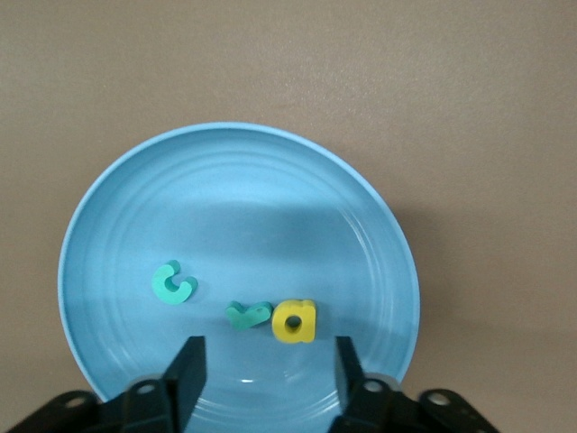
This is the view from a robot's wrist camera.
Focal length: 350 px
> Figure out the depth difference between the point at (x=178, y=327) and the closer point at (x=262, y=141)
3.5 centimeters
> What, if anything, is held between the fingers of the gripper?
The gripper does not appear to be holding anything, as its fingers are open and the space between their tips is empty.
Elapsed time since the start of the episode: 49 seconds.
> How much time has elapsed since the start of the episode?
The elapsed time since the start of the episode is 49 seconds.
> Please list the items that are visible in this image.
The image shows a round plate, three small letter-shaped pieces, a plain brown surface and two black gripper fingers.
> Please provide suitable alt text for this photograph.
A robotic gripper is positioned over a blue plate containing small teal and yellow letter-shaped pieces.
